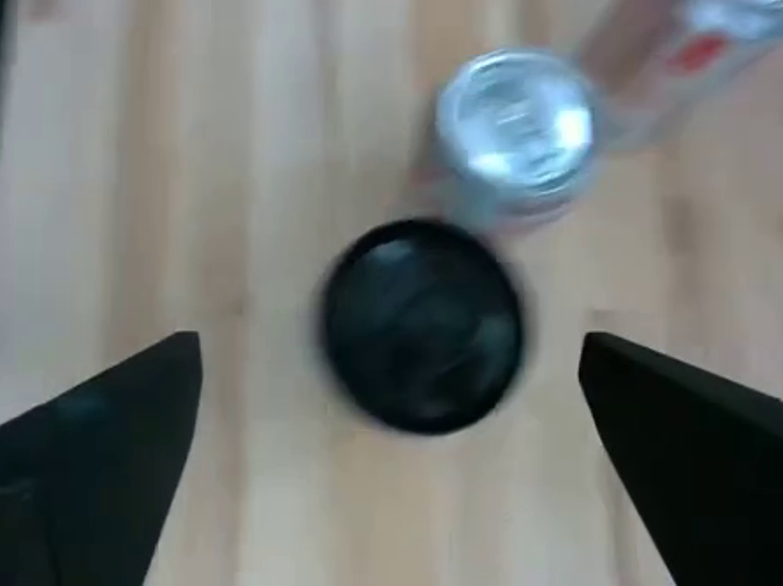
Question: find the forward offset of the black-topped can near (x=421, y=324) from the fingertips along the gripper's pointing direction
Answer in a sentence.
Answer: The fingertips would draw even with the black-topped can near (x=421, y=324) after a forward move of 3.0 cm.

